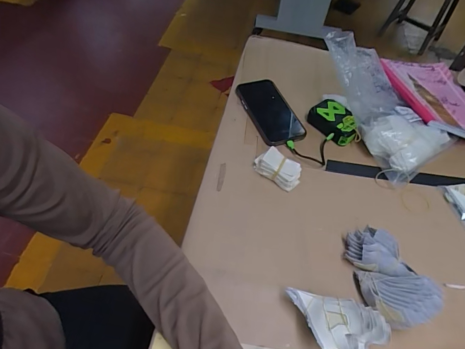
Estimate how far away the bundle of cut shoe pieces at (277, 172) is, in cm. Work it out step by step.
Edges: (259, 155), (299, 182)
True size across the view ≈ 7.9 cm
Size in the image = √((299 - 259)² + (182 - 155)²) = 48 px
Focal length ≈ 320 px
Depth = focal length · true size / size in the image = 320 · 7.9 / 48 = 52.7 cm
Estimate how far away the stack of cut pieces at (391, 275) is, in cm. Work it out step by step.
Edges: (346, 233), (427, 321)
True size across the view ≈ 15.3 cm
Size in the image = √((427 - 346)² + (321 - 233)²) = 120 px
Depth = focal length · true size / size in the image = 320 · 15.3 / 120 = 40.8 cm
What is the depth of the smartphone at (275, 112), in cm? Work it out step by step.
Edges: (249, 82), (285, 143)
True size across the view ≈ 13.7 cm
Size in the image = √((285 - 249)² + (143 - 82)²) = 71 px
Depth = focal length · true size / size in the image = 320 · 13.7 / 71 = 61.7 cm
